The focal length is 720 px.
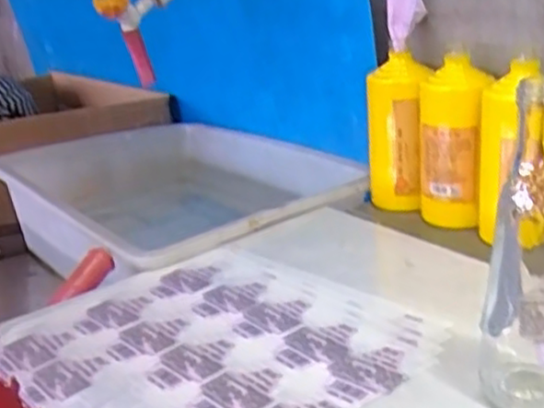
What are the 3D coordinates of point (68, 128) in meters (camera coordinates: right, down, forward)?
(-0.343, -0.127, 1.201)

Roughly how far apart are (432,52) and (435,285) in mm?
340

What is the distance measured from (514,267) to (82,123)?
88.4cm

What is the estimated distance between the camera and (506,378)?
1.632 feet

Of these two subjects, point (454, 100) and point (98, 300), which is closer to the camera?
point (98, 300)

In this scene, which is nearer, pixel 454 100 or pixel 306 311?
pixel 306 311

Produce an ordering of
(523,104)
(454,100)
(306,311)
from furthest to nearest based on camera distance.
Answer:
1. (454,100)
2. (306,311)
3. (523,104)

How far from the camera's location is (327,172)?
3.765 feet

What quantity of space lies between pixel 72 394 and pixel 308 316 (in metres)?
0.20

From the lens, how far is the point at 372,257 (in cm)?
74.0

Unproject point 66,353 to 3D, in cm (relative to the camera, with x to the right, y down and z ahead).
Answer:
(-16.8, 12.2, 58.6)

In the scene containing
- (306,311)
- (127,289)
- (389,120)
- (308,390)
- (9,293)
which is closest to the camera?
(308,390)

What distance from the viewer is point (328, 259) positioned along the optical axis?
0.74 meters

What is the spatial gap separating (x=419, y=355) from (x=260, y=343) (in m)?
0.13

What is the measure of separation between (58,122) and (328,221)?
0.57 metres

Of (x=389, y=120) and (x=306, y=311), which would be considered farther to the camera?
(x=389, y=120)

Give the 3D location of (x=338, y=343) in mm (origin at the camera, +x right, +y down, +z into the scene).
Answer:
(53, 110, 572)

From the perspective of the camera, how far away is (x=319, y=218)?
84.7 centimetres

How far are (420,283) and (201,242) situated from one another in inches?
9.46

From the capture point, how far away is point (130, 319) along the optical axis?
0.63 metres

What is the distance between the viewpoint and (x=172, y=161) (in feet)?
3.90

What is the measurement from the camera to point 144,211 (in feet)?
3.77

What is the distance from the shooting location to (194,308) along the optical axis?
2.111ft
